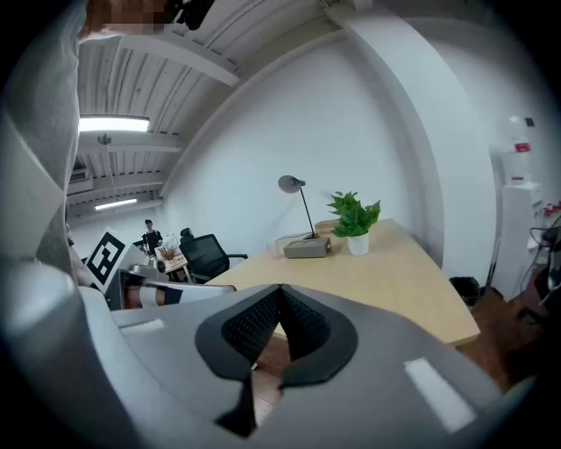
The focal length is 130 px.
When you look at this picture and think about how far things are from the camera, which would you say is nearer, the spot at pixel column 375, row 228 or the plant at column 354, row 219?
The plant at column 354, row 219
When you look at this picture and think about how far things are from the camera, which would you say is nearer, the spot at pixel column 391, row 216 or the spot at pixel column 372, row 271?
The spot at pixel column 372, row 271
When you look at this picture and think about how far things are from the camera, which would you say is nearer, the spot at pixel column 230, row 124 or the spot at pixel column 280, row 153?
The spot at pixel column 280, row 153
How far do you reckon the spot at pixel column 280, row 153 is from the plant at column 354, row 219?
About 97.0 cm
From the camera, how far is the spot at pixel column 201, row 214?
About 211.6 cm
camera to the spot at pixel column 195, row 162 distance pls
About 192.8 cm
